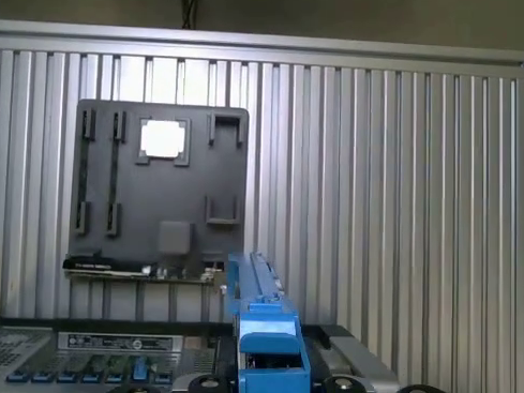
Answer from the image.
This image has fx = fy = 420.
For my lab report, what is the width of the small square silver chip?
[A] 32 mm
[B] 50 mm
B
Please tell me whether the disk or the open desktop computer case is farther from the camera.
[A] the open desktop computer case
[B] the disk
A
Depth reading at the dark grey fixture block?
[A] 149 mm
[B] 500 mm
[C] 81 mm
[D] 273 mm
B
